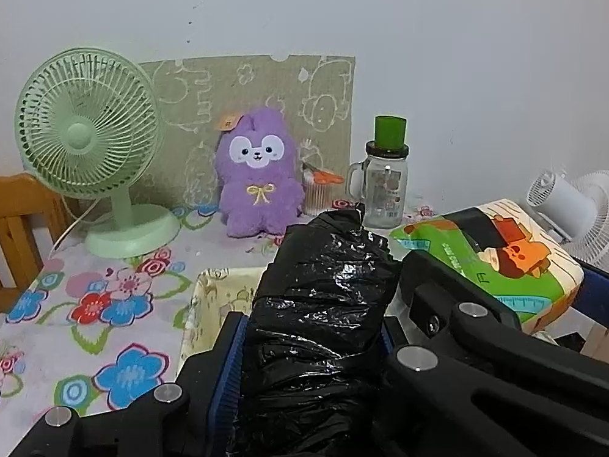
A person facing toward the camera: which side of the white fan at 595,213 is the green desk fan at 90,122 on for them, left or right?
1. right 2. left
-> 1
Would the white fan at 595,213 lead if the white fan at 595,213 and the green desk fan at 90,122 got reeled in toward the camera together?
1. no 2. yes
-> 1
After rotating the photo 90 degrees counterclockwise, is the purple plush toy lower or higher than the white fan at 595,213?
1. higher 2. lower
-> 2
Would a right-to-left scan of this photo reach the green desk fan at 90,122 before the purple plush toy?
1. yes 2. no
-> 2
